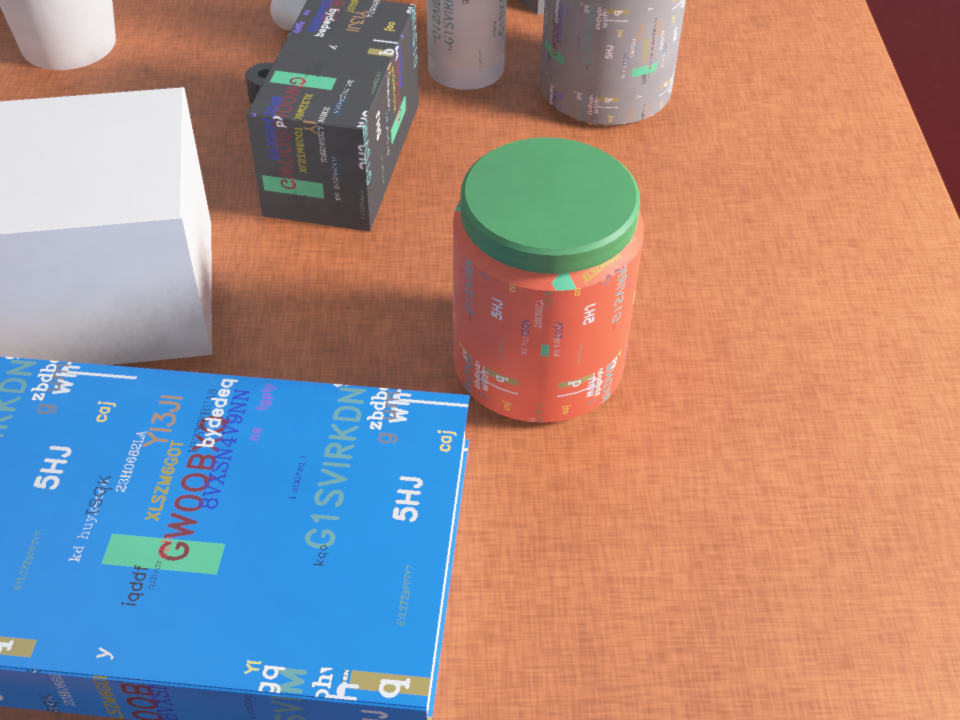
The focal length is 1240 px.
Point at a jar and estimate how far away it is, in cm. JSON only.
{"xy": [544, 277], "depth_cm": 54.8}
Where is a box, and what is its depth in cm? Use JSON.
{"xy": [335, 112], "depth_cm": 67.1}
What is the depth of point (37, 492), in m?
0.549
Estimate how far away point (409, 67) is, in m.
0.753
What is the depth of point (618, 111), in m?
0.771
